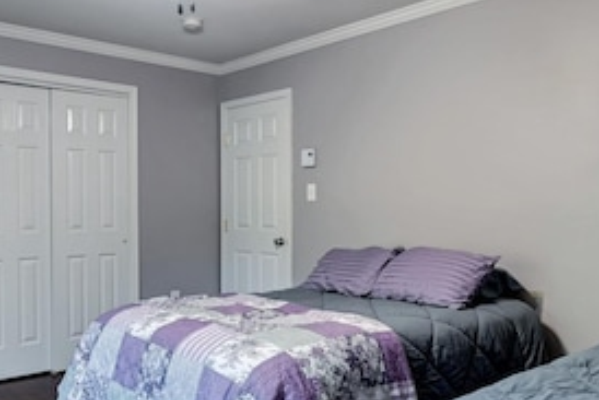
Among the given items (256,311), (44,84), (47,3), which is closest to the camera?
(256,311)

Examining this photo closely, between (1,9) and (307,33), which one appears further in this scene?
(307,33)

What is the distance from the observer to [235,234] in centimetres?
494

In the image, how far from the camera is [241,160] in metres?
4.86

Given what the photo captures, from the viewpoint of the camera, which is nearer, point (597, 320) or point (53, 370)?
point (597, 320)

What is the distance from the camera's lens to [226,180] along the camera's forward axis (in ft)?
16.4

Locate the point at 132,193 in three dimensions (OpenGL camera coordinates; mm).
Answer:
(-1280, 47, -4502)

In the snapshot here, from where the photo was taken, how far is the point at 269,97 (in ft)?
15.1

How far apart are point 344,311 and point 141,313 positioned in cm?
92

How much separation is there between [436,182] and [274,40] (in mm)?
1587

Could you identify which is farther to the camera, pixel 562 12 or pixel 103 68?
pixel 103 68

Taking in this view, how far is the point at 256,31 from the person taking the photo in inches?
162

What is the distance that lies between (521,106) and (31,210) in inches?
123

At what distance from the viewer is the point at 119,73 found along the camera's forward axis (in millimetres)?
4429

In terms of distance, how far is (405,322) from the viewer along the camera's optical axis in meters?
2.58

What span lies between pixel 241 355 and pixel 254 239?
8.92 feet

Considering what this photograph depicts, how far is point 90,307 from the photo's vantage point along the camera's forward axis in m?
4.29

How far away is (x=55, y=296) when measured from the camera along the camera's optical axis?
411cm

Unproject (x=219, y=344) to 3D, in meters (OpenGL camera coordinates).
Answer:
(-0.30, -0.52, -2.18)

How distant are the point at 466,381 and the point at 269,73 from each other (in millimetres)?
2820

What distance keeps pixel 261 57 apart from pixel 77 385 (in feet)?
9.40

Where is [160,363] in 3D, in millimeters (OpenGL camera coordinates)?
(-542, -631, -2294)

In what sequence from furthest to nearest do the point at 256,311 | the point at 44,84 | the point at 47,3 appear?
the point at 44,84
the point at 47,3
the point at 256,311
